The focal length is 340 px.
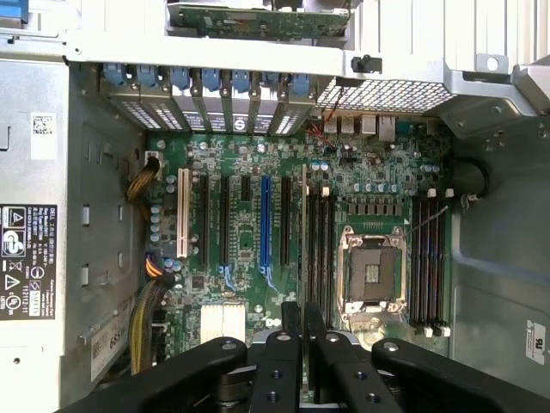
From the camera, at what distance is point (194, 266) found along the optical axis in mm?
341

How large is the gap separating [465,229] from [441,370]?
31.1 cm

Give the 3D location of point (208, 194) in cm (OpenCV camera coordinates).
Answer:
(-6.5, -1.6, 33.2)

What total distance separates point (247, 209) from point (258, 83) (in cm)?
14.4

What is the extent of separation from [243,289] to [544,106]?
0.289m

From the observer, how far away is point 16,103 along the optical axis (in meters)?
0.183

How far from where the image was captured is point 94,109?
0.219 metres

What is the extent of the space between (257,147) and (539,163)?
0.242m

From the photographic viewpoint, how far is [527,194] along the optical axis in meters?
0.274

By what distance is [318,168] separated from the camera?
345 millimetres

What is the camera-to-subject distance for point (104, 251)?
24.5cm

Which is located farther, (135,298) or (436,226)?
(436,226)

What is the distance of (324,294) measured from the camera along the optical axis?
353mm

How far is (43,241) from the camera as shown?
0.609 ft

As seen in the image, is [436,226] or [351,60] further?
[436,226]

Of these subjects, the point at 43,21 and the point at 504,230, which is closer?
the point at 43,21

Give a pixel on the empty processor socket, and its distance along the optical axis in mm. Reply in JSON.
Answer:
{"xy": [370, 273], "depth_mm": 360}

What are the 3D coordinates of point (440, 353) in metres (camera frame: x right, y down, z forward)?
(0.183, 0.157, 0.369)

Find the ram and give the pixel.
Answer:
(303, 224)
